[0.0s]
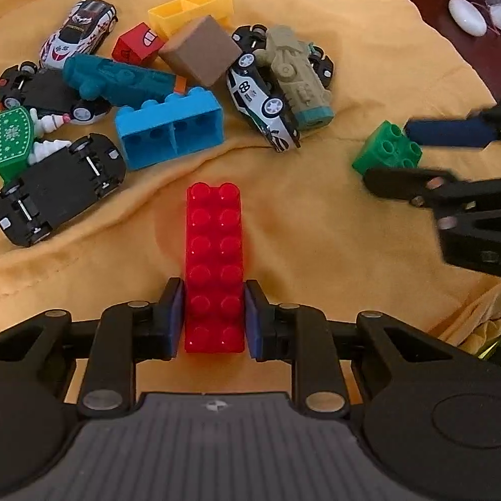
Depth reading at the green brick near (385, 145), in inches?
~8 inches
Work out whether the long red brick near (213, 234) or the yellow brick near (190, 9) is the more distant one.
the yellow brick
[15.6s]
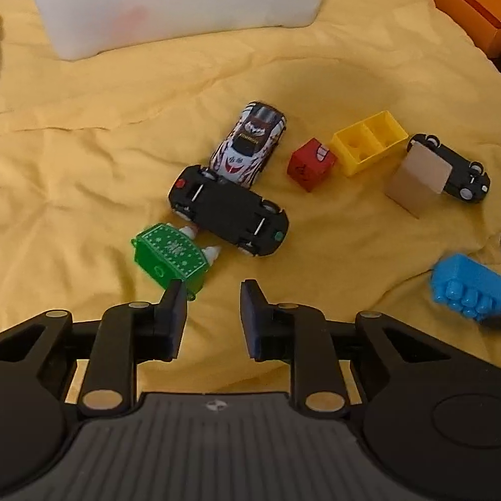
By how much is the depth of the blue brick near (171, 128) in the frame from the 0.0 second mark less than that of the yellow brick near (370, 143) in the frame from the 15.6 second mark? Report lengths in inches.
2 inches
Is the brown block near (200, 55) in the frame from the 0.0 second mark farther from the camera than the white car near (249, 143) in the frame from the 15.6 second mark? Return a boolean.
false
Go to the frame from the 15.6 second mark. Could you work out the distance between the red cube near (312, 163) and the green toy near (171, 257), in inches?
~4 inches
